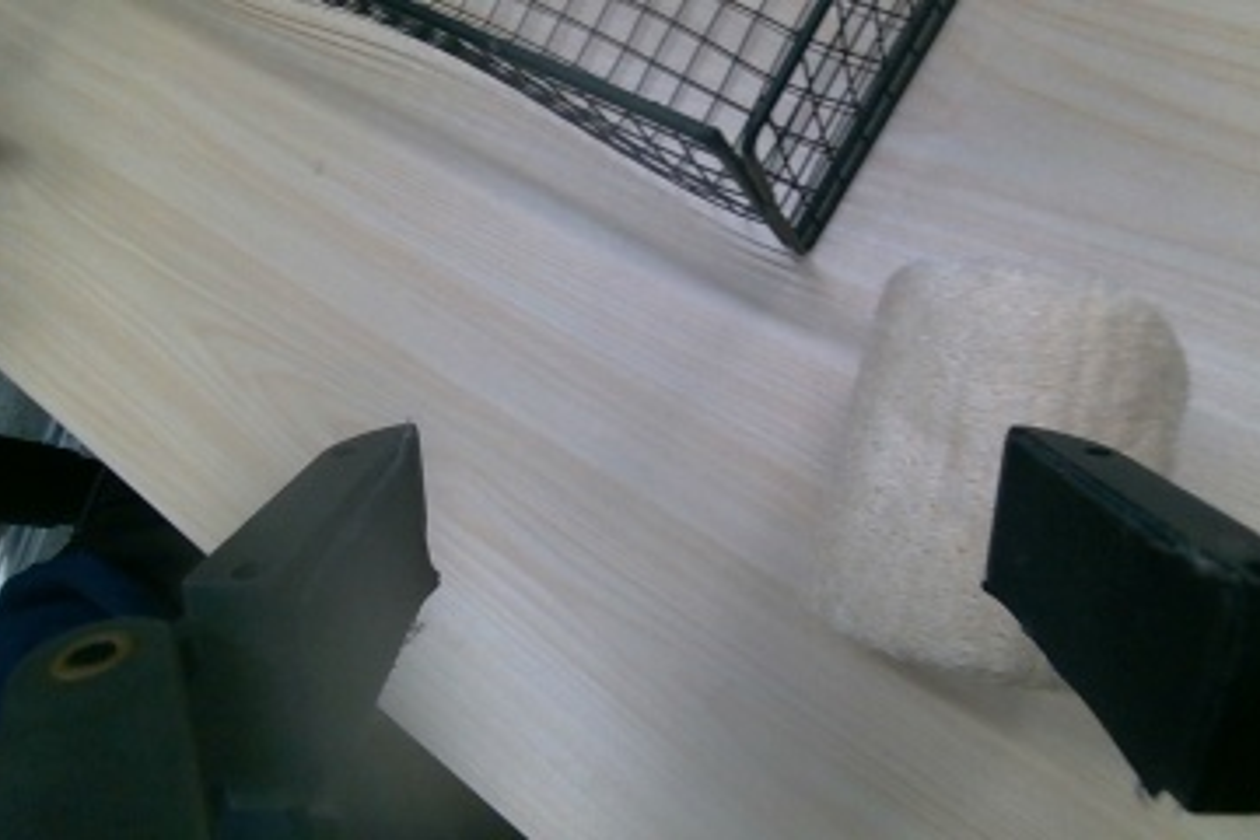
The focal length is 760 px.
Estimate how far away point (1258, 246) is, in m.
0.18
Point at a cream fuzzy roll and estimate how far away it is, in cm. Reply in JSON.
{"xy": [1009, 348], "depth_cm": 14.0}
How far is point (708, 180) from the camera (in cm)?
22.5
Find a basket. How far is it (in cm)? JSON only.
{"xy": [687, 78], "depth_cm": 23.1}
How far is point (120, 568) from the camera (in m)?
0.39
